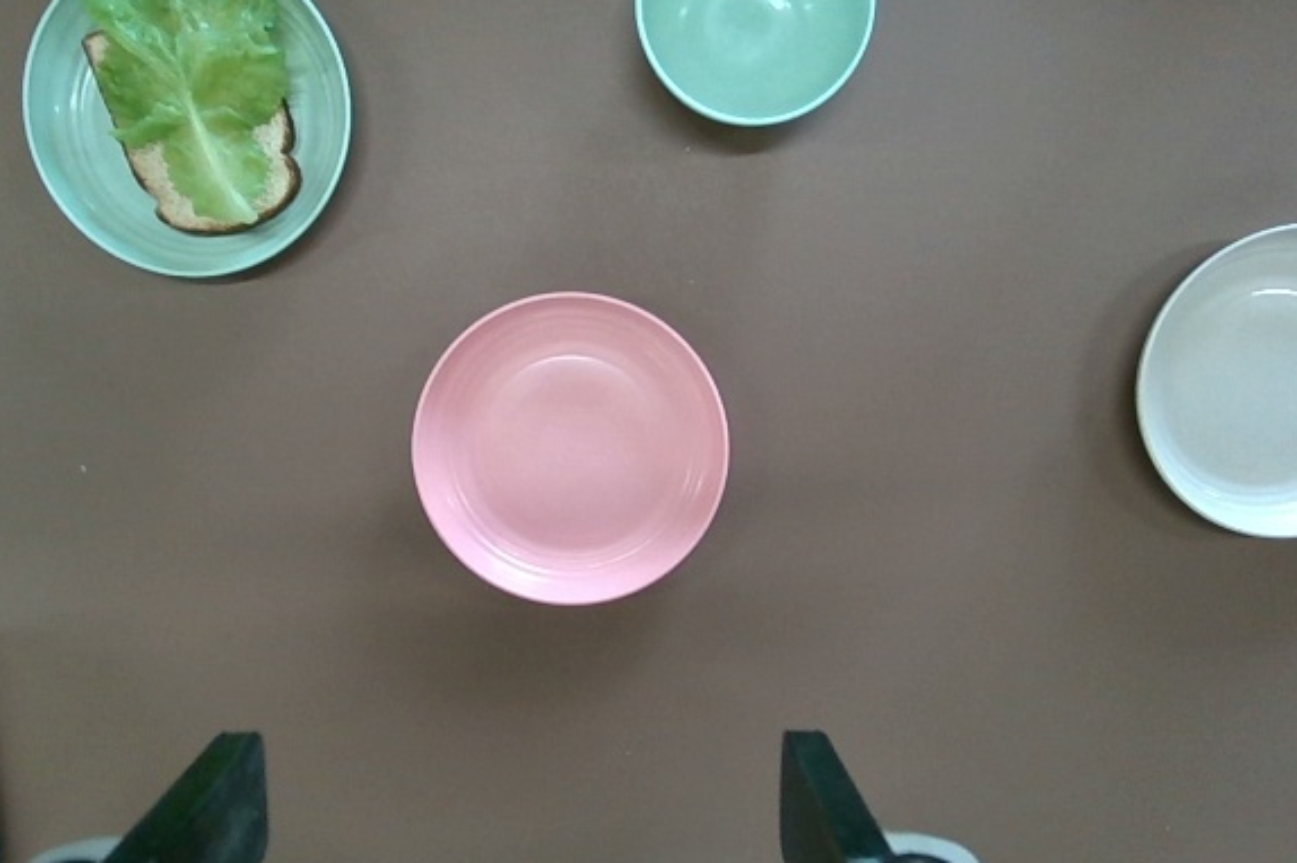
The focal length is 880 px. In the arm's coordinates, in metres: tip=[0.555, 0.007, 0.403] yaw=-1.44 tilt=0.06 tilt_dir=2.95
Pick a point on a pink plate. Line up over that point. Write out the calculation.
Pink plate: at (570, 434)
Where the gripper would land: (577, 424)
Gap right in the image ≈ -0.005 m
Gap up in the image ≈ -0.006 m
Image right, in the arm's axes = (cos(yaw), sin(yaw)) = (cos(-1.44), sin(-1.44)) = (0.130, -0.991)
Image up, in the arm's axes = (-sin(yaw), cos(yaw)) = (0.991, 0.130)
Move = gap right × image right + gap up × image up = -0.005 × (0.130, -0.991) + (-0.006) × (0.991, 0.130) = (-0.007, 0.004) m
New position = tip + move = (0.555, 0.007) + (-0.007, 0.004) = (0.548, 0.011) m
Distance to move = √((-0.007)² + 0.004²) = 0.008 m
Already lined up (within 0.02 m)? 0.008 < 0.02, so yes
